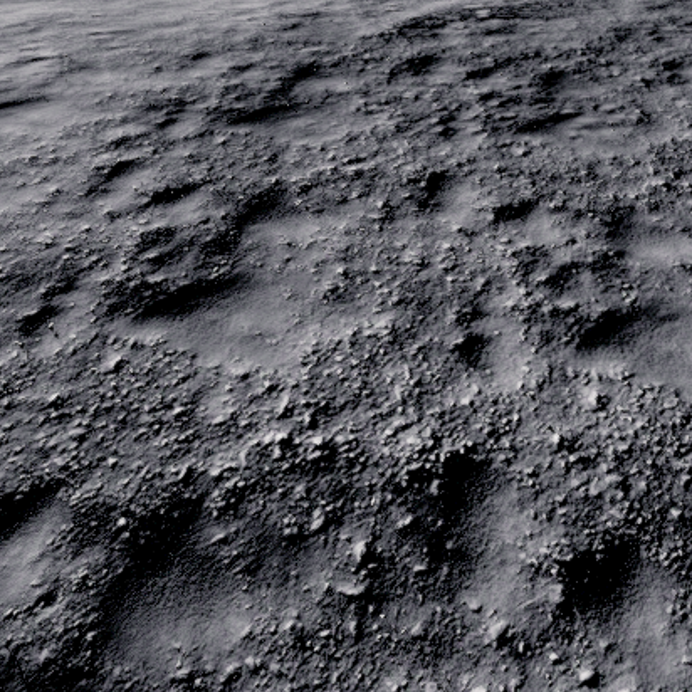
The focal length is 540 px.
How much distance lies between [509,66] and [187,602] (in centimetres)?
963

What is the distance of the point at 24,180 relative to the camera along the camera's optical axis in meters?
6.70

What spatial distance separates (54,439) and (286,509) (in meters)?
1.96

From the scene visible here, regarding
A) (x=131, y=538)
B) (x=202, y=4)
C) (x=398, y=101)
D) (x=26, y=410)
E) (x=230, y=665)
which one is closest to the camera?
(x=230, y=665)

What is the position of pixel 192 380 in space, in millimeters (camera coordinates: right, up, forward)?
(-1341, -297, 4581)

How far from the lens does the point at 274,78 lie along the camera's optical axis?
9.02m

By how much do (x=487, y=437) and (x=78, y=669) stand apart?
126 inches

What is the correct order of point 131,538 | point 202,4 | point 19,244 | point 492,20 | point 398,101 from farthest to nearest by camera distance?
point 202,4 > point 492,20 > point 398,101 > point 19,244 > point 131,538

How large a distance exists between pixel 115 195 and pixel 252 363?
3.38 metres

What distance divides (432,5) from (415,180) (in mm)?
7602

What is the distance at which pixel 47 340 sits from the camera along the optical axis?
16.0 feet

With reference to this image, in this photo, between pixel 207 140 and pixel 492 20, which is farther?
pixel 492 20

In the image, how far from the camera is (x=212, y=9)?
1180 centimetres

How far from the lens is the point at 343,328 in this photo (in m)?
5.04

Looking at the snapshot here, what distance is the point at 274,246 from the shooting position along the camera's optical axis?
5.86 m

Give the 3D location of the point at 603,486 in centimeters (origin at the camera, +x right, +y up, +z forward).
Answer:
(186, -102, 404)

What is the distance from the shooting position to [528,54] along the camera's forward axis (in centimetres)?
981

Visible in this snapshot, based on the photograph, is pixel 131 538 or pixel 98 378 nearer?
pixel 131 538

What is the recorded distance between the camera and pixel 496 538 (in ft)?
12.4

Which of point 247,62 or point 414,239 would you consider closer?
point 414,239

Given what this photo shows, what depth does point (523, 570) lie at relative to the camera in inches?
144

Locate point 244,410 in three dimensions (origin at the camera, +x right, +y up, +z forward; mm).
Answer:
(-847, -531, 4383)

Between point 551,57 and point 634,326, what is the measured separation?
22.2ft
